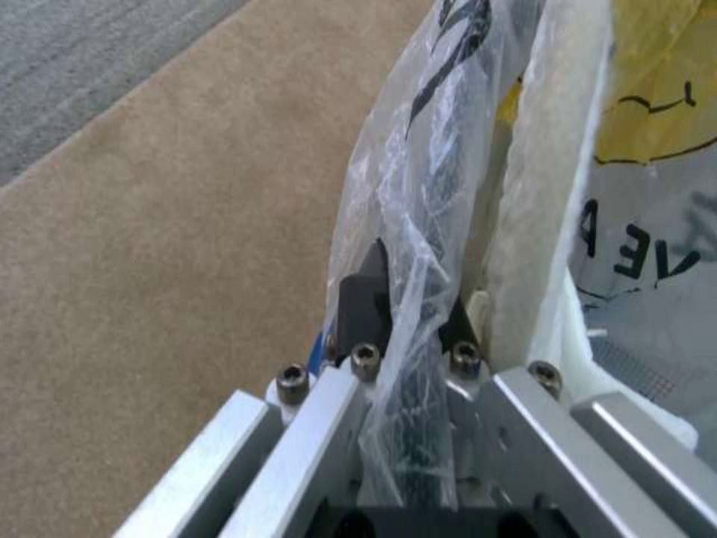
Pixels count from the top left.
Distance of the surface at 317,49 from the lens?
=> Looks like 0.60 m.
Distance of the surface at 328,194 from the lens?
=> Looks like 0.49 m.
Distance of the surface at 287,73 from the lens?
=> Looks like 0.56 m.
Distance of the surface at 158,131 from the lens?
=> Looks like 0.46 m.
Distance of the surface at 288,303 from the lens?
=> Looks like 0.42 m.
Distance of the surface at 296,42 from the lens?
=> Looks like 0.59 m.
